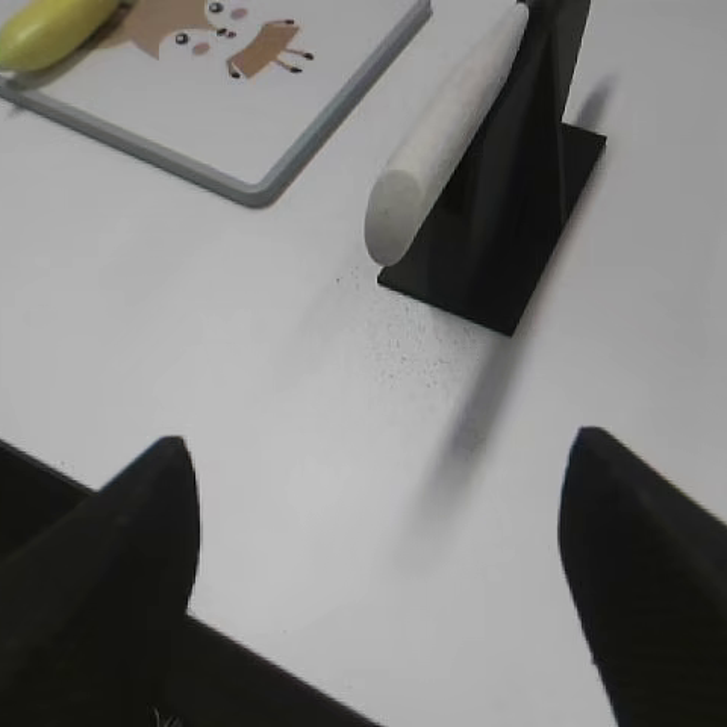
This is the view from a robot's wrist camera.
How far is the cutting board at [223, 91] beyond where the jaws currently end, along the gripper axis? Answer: Looks like 0.400 metres.
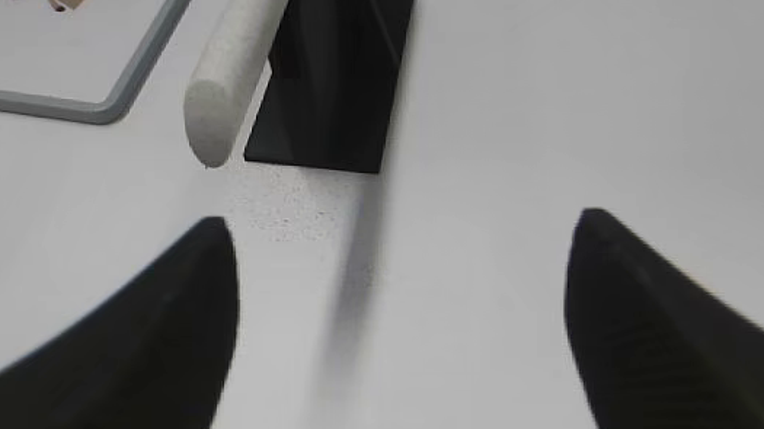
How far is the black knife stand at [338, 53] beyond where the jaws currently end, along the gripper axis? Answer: Looks like 0.279 metres.
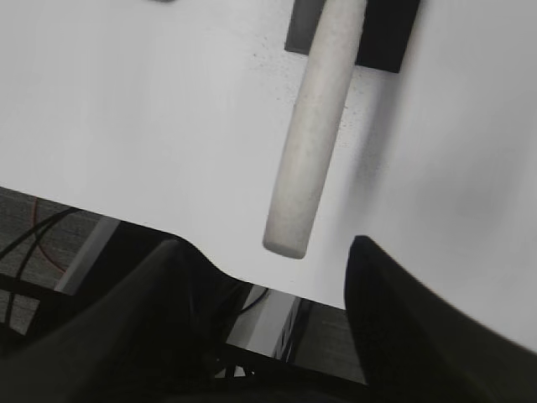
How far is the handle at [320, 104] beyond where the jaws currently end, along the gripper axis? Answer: Looks like 0.046 metres.
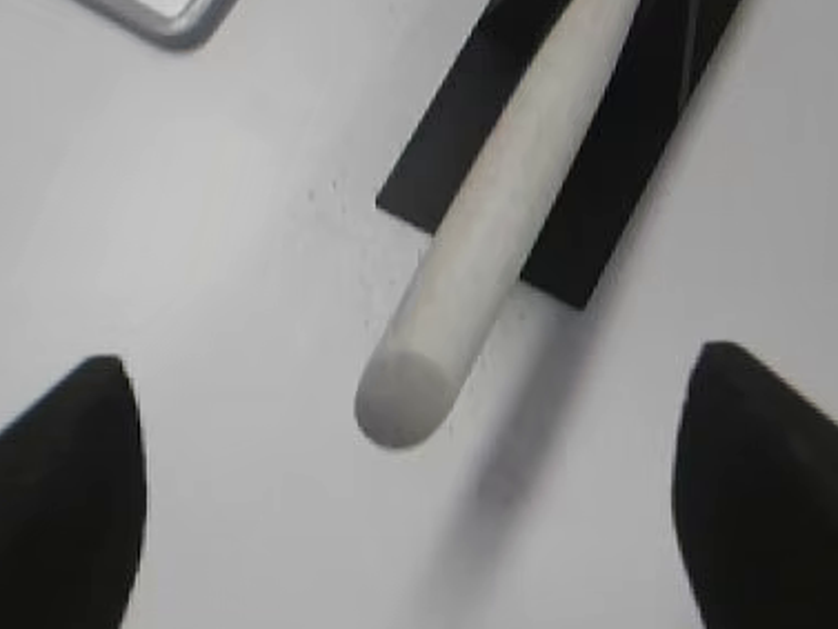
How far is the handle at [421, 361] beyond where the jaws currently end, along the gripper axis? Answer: Looks like 0.078 metres.
